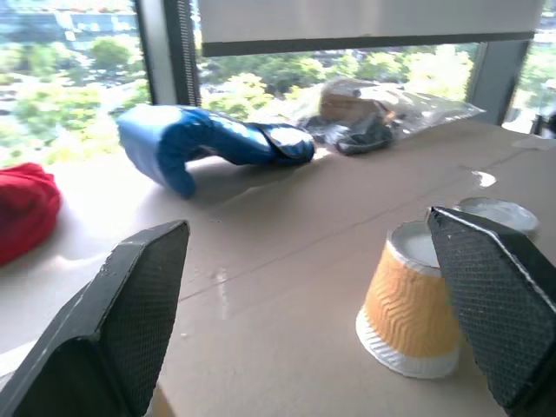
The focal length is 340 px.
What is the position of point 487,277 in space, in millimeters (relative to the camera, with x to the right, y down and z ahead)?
(46, 15, 75)

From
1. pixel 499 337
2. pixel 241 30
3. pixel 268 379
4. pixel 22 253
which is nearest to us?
pixel 499 337

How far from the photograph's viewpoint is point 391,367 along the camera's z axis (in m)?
0.23

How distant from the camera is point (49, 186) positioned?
1.333 feet

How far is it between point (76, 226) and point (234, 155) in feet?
0.71

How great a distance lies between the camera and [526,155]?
0.58 meters

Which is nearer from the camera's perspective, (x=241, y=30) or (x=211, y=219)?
(x=211, y=219)

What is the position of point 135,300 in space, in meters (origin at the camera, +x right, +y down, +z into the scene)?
(-0.029, 0.018, 0.068)

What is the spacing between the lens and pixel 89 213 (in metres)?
0.41

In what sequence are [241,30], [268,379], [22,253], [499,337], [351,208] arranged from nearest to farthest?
[499,337]
[268,379]
[22,253]
[351,208]
[241,30]

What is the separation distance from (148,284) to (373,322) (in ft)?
0.66

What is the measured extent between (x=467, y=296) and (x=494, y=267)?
13 mm

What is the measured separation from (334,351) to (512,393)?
186 mm

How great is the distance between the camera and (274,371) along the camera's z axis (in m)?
0.23

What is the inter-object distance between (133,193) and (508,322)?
0.46 meters

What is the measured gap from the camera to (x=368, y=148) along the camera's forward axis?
58.6cm

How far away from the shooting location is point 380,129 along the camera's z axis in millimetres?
601

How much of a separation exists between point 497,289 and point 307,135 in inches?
20.10

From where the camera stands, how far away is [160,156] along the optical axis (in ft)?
1.33

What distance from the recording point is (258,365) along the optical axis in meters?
0.23

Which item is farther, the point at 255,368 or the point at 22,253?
the point at 22,253

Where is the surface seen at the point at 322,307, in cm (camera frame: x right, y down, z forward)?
(3.5, 7.9, 27.8)

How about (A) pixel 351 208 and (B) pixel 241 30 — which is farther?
(B) pixel 241 30
